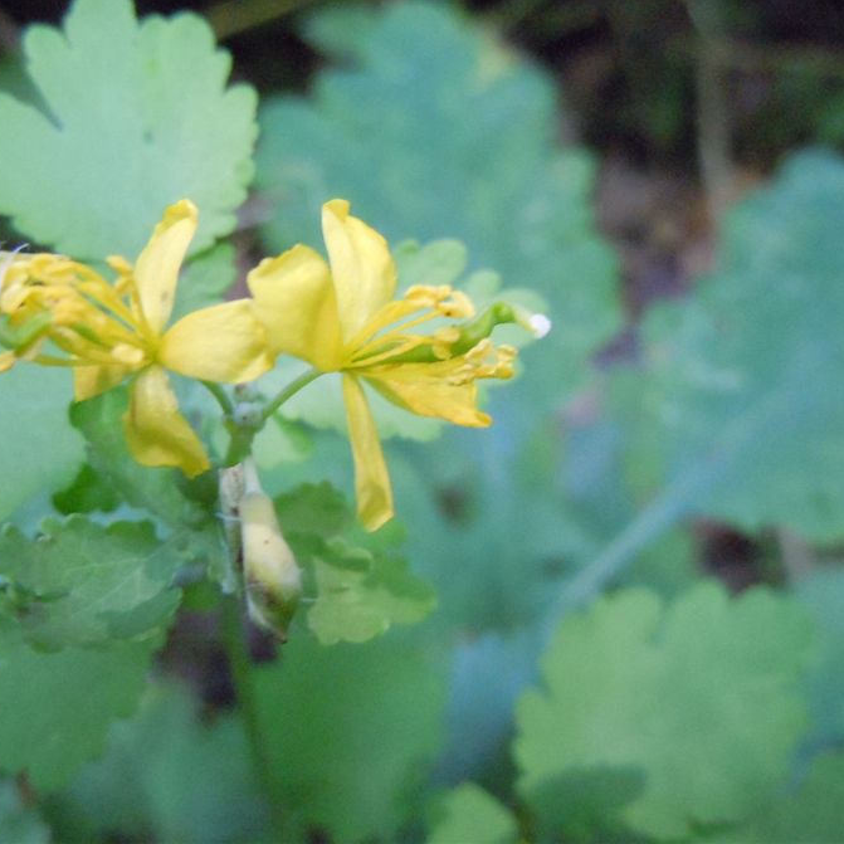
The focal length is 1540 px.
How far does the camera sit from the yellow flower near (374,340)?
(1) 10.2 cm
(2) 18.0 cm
(1) 10.2 cm
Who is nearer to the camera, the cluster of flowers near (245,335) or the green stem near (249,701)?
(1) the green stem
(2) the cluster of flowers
(2) the cluster of flowers
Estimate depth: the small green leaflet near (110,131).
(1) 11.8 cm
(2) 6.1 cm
(1) 11.8 cm
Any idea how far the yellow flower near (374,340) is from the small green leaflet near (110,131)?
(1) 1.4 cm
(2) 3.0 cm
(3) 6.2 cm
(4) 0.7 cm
(2) 3.0 cm
